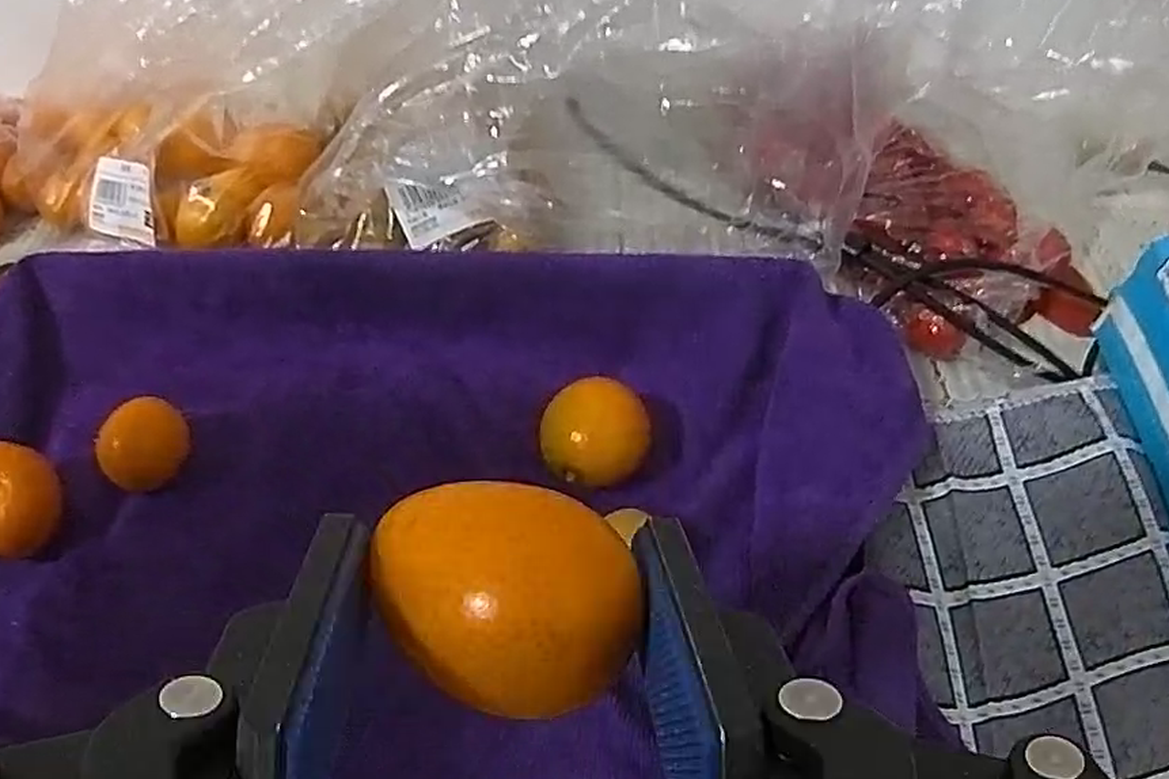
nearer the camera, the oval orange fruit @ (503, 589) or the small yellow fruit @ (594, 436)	The oval orange fruit.
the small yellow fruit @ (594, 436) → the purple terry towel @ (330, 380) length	0.108 meters.
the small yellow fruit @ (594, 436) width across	0.033 meters.
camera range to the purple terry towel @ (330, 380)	0.305 meters.
